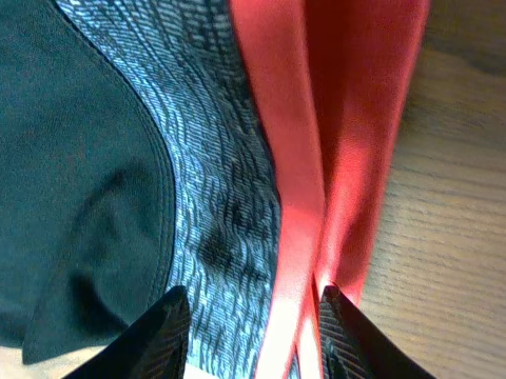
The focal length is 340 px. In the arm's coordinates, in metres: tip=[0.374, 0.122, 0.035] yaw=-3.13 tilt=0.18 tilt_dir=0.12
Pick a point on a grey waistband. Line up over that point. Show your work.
Grey waistband: at (227, 180)
Where the gripper would land: (272, 239)
Offset right in the picture ≈ -0.018 m
Offset up in the picture ≈ 0.019 m
Picture right, in the arm's axes = (cos(yaw), sin(yaw)) = (cos(-3.13), sin(-3.13)) = (-1.000, -0.012)
Picture up, in the arm's axes = (-sin(yaw), cos(yaw)) = (0.012, -1.000)
Move = offset right · picture right + offset up · picture up = -0.018 · (-1.000, -0.012) + 0.019 · (0.012, -1.000) = (0.018, -0.019) m
New position = tip + move = (0.374, 0.122) + (0.018, -0.019) = (0.392, 0.103) m
Distance to move = √(0.018² + (-0.019)²) = 0.026 m
Lined up before moving (within 0.02 m)? 0.026 ≥ 0.02, so no
